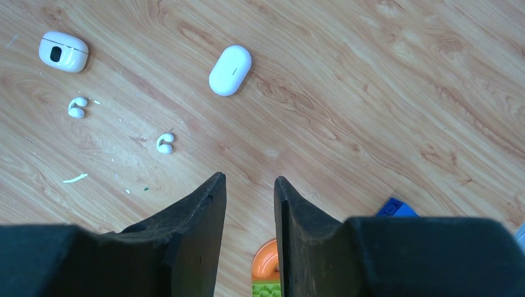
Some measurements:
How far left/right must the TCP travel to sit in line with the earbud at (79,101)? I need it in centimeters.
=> left by 23 cm
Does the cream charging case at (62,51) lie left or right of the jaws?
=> left
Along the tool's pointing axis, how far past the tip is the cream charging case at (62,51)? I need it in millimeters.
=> 215 mm
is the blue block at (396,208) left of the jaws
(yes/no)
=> no
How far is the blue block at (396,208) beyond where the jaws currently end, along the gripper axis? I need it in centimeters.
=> 8 cm
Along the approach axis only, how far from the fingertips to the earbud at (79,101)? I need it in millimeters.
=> 180 mm
